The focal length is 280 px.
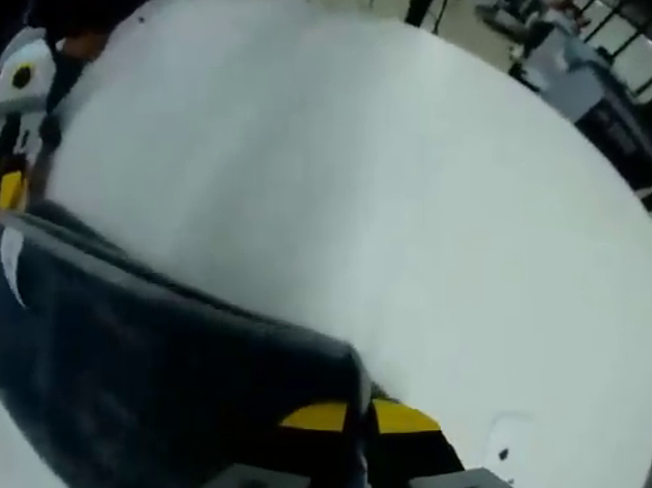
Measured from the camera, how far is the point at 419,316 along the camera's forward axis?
159 millimetres

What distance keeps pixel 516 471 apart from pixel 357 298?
19.6 cm

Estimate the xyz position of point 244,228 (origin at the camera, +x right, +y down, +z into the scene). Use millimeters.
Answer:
(-50, -10, 165)

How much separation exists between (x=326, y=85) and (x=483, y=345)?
243 millimetres

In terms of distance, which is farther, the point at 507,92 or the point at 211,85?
the point at 507,92

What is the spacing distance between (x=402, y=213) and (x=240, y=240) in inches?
4.16

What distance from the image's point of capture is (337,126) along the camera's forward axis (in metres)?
0.202

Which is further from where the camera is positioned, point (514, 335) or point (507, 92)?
point (507, 92)

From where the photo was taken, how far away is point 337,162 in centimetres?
18.9

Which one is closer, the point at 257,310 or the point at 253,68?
the point at 257,310

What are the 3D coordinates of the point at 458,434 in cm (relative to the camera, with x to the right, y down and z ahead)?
(8.4, 12.3, 13.3)

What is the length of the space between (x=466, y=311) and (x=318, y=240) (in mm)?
108

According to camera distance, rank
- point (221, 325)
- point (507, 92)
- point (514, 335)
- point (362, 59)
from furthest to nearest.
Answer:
point (507, 92), point (362, 59), point (514, 335), point (221, 325)

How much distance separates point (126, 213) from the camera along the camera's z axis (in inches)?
6.25

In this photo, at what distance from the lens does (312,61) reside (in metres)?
0.231

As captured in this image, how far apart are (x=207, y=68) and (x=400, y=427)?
1.015 ft

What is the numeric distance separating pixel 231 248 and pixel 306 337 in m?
0.068

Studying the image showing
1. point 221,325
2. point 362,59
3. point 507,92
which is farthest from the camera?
point 507,92

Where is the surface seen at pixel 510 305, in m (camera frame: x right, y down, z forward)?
(0.137, 0.043, 0.169)

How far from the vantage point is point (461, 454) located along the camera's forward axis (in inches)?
5.04

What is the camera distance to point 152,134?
183mm

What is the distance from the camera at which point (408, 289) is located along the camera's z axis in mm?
164

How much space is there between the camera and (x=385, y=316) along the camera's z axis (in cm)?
15.7
